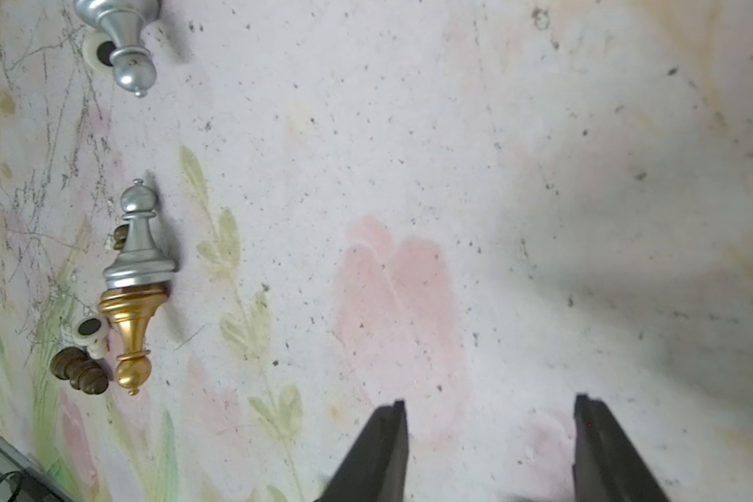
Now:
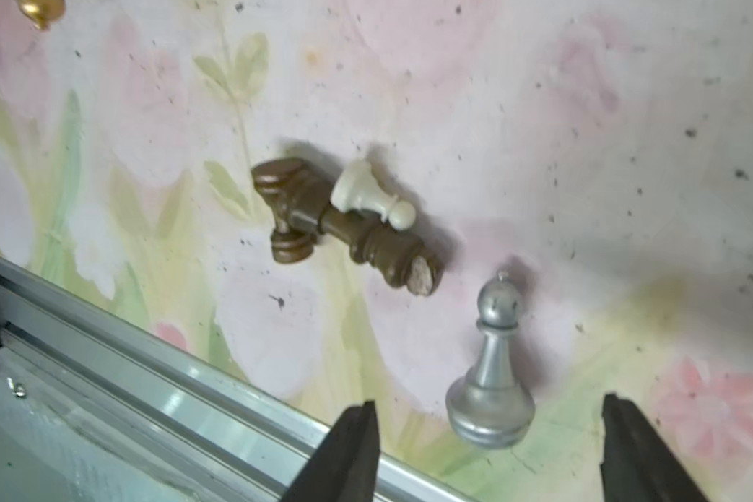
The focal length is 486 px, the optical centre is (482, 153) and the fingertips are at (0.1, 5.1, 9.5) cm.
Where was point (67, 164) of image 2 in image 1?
[168, 470]
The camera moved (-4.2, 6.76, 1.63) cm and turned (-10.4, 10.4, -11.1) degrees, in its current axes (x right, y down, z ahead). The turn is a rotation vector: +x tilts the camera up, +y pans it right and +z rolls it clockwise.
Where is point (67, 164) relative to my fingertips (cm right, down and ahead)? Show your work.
Same point in image 1: (168, 470)
Lens distortion: small, but non-square pixels can throw off triangulation
Depth by eye ≈ 22.8 cm
Right of the camera = (x − centre x) × depth / focal length = (67 − 482) × 22.8 / 486 = -19.5 cm
Down from the camera = (y − centre y) × depth / focal length = (164 − 153) × 22.8 / 486 = 0.5 cm
From the fingertips = (right, down, depth) − fingertips = (-19.5, 0.5, 22.8) − (0.1, 5.1, 9.5) = (-19.6, -4.6, 13.3) cm
Is that point where the fingertips would close? no
